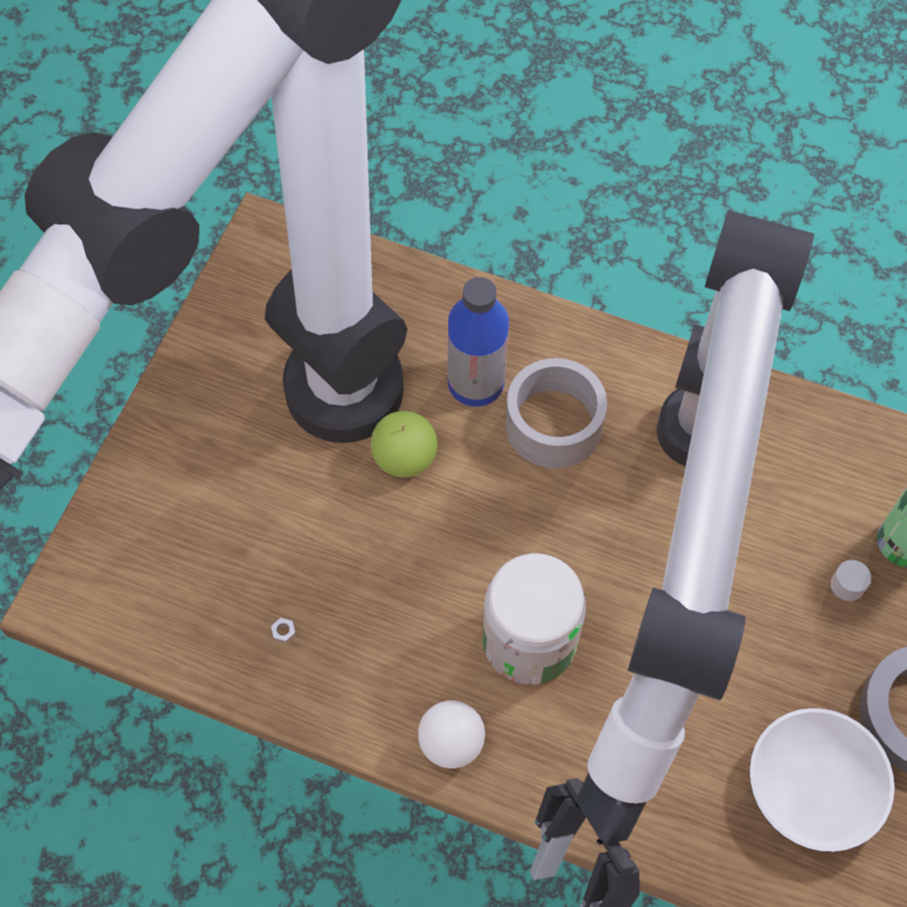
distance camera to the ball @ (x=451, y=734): 1.19 meters
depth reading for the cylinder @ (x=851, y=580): 1.28 meters
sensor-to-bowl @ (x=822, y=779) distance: 1.22 meters
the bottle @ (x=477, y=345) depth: 1.29 meters
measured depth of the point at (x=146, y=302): 2.54 meters
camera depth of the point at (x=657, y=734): 0.98 meters
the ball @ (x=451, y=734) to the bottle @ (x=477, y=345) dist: 0.35 meters
